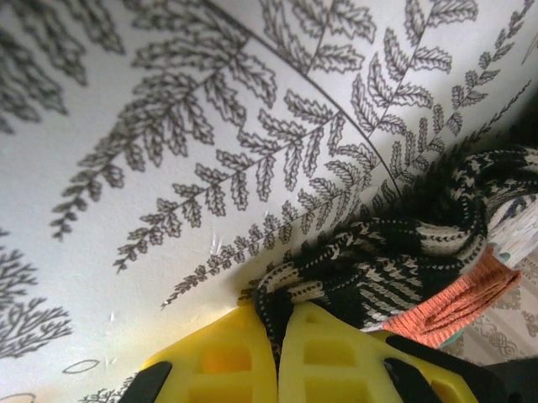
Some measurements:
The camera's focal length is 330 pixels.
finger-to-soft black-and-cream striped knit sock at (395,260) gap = 37 mm
